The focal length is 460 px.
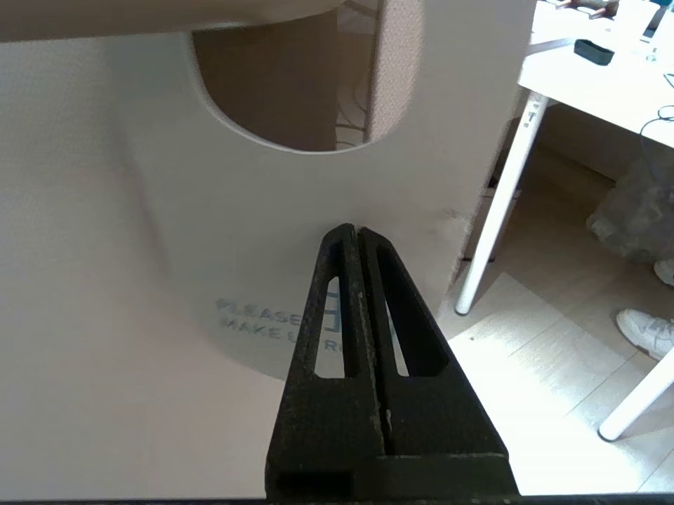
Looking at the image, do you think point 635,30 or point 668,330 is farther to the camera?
point 668,330

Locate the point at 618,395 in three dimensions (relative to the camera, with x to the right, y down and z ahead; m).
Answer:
(0.741, 0.381, 1.229)

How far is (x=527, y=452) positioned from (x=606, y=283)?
0.72 m

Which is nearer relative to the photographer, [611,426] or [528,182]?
[611,426]

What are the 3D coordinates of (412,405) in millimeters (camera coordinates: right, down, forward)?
(13, 27, 80)

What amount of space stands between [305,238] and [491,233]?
1.10 m

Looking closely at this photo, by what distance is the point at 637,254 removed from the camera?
1618 mm

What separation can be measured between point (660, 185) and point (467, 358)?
852 millimetres

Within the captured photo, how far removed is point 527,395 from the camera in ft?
3.96

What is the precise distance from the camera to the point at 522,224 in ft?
5.67

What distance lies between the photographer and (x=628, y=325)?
1.36m

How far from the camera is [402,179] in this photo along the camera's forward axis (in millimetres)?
133

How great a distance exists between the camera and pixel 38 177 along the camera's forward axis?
6.21 inches

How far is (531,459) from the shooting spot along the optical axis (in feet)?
3.57

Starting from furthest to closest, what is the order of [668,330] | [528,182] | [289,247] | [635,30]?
[528,182] > [668,330] > [635,30] > [289,247]

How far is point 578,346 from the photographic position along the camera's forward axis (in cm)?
133.9

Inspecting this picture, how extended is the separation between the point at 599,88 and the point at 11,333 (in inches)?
38.26

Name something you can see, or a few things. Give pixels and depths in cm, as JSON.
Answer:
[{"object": "sign", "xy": [286, 211], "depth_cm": 14.8}]
